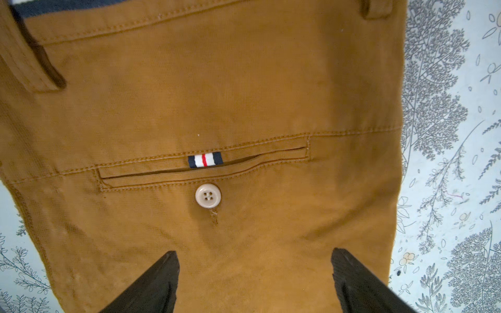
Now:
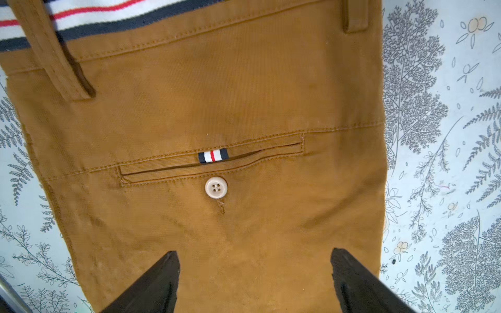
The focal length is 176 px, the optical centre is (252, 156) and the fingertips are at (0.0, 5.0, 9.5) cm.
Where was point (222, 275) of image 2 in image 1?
[215, 289]
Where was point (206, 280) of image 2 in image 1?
[197, 295]
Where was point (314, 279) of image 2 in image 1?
[315, 294]
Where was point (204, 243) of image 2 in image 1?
[194, 255]
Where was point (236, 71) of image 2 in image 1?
[233, 61]
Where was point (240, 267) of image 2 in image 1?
[234, 281]
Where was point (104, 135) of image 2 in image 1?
[78, 133]
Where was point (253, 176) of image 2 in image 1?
[250, 184]
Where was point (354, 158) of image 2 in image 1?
[366, 166]
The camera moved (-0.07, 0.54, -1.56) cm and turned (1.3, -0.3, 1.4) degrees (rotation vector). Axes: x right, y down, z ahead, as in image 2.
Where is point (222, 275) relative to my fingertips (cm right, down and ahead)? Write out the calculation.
Match in image 1: (215, 289)
Lens distortion: small
Without the rotation = (215, 289) rotated by (-1.3, 0.3, -1.4) degrees = (219, 296)
Shift in y = 296 - 275 = 21 px
Pixels from centre = 296 - 156 = 140 px
Depth = (focal length * move down - pixels from centre * move ahead) / shift = (176 * 0.54 - 140 * (-1.56)) / 21 = (95.04 - (-218.4)) / 21 = 313.44 / 21 = 14.9 cm
Right of the camera: about -2.5 cm
Down from the camera: about 9.5 cm
Offset = (right, down, depth) - fingertips = (-2.5, 9.5, 14.9) - (0.0, 5.0, 9.5) = (-2.5, 4.5, 5.4) cm
If I closed now, would that point be between the fingertips? no
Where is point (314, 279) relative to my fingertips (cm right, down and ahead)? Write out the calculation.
Match in image 1: (315, 294)
Lens distortion: small
Without the rotation = (315, 294) rotated by (-1.3, 0.3, -1.4) degrees = (321, 299)
Shift in y = 299 - 279 = 20 px
Pixels from centre = 299 - 156 = 143 px
Depth = (focal length * move down - pixels from centre * move ahead) / shift = (176 * 0.54 - 143 * (-1.56)) / 20 = (95.04 - (-223.08)) / 20 = 318.12 / 20 = 15.9 cm
Right of the camera: about 5.6 cm
Down from the camera: about 10.5 cm
Offset = (right, down, depth) - fingertips = (5.6, 10.5, 15.9) - (0.0, 5.0, 9.5) = (5.6, 5.5, 6.4) cm
If I closed now, would that point be between the fingertips? no
